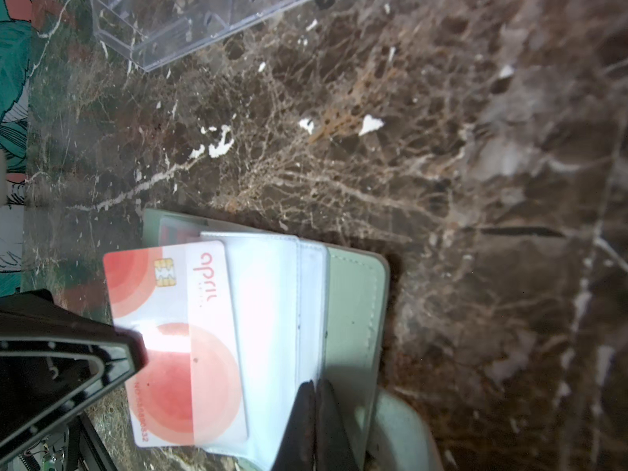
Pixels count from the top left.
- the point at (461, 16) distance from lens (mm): 78
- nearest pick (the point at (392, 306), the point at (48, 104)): point at (392, 306)
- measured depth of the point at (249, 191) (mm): 129
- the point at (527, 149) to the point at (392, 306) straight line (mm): 54
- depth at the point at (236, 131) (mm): 135
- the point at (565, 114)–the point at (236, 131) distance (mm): 124
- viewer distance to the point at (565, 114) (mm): 65
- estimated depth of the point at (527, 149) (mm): 69
